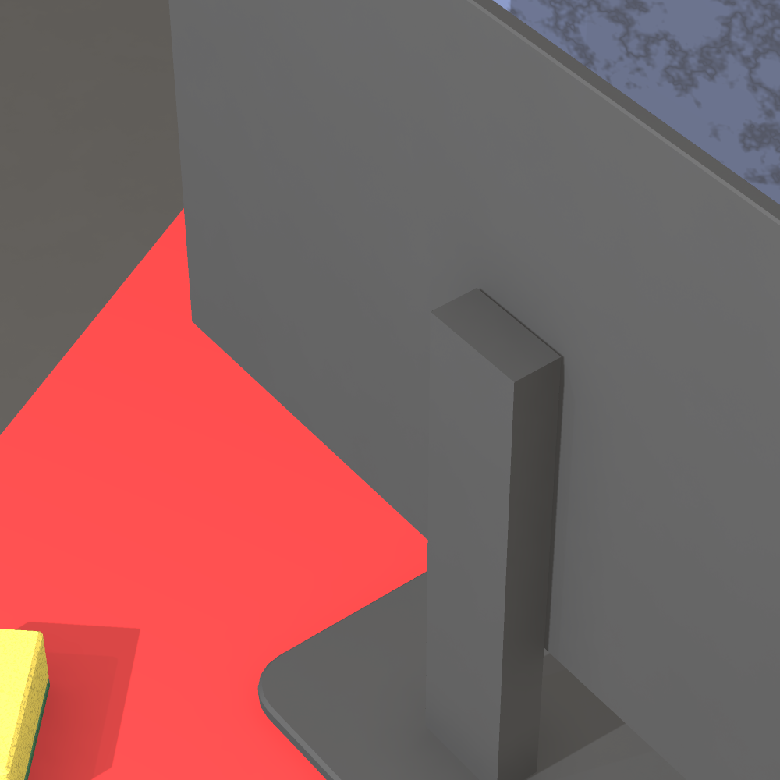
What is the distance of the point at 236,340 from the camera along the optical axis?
1311 millimetres

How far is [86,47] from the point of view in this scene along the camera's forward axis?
9.902 feet

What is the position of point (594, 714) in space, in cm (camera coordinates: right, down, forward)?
(10.1, 16.0, 126.4)

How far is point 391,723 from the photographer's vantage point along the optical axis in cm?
126.0

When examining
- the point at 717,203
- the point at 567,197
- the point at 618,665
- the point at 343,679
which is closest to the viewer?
the point at 717,203

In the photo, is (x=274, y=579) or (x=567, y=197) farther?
(x=274, y=579)

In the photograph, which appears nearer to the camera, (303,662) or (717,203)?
(717,203)

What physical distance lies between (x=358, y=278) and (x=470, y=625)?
166 millimetres

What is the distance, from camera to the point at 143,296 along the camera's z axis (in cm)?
151.0

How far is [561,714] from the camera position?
1.264m

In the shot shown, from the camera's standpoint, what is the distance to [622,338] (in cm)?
101.3

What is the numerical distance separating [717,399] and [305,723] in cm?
36.5

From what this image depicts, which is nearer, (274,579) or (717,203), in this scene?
(717,203)

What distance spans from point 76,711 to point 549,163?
1.416ft

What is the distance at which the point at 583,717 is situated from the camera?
126.2 cm

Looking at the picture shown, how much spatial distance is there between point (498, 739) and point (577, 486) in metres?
0.165

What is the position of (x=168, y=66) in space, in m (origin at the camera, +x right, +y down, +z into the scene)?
(-0.258, -0.376, 2.989)

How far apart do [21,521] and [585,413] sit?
42.4 cm

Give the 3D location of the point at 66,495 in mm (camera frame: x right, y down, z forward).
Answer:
(-175, 57, 1390)

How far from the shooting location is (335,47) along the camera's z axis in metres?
1.099

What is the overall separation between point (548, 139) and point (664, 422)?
121 millimetres

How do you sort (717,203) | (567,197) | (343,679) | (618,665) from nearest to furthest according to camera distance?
1. (717,203)
2. (567,197)
3. (618,665)
4. (343,679)

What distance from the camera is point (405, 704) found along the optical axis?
4.163ft
